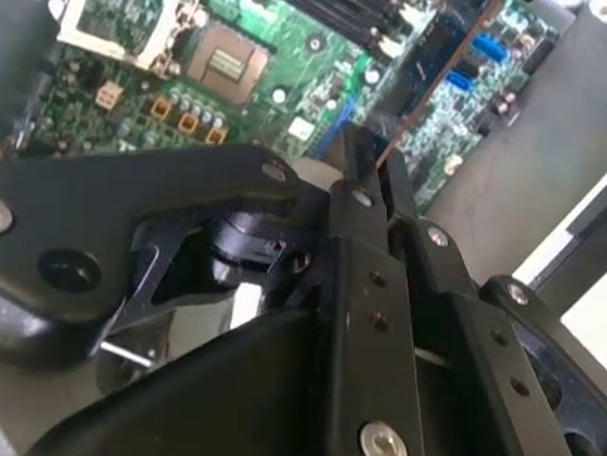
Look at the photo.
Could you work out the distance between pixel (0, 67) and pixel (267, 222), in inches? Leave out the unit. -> 10.0
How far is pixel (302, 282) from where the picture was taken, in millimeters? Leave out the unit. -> 104
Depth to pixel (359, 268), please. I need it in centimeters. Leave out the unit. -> 9.2
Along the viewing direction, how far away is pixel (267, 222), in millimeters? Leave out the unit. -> 106
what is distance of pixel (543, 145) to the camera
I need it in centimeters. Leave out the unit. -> 29.6
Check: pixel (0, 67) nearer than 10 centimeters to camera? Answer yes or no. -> No.
